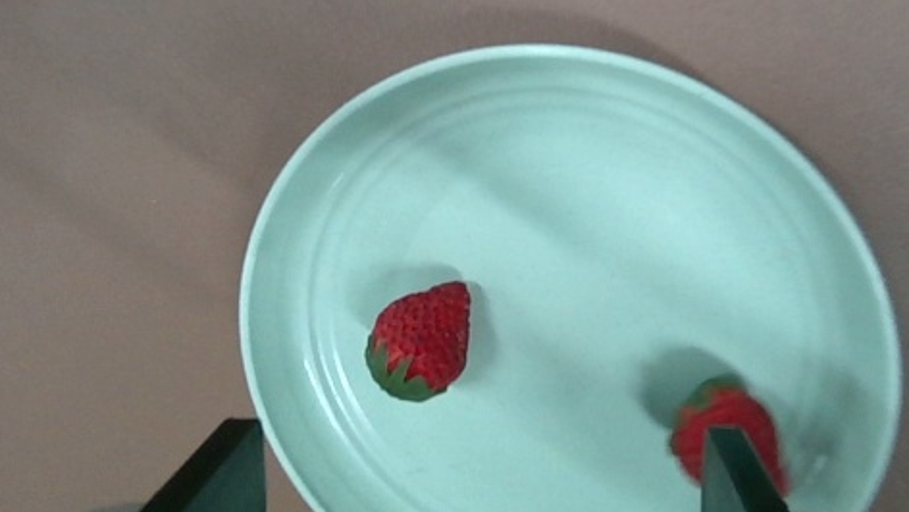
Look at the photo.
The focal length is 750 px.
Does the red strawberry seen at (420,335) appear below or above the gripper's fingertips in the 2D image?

Above

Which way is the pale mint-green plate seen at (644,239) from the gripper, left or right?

right

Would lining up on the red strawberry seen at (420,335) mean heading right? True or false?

False

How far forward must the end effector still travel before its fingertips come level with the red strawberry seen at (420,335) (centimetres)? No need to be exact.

6

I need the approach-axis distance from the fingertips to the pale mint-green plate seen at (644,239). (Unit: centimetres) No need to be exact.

6

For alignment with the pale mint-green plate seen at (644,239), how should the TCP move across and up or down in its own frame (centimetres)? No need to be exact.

4 to the right, then 4 up

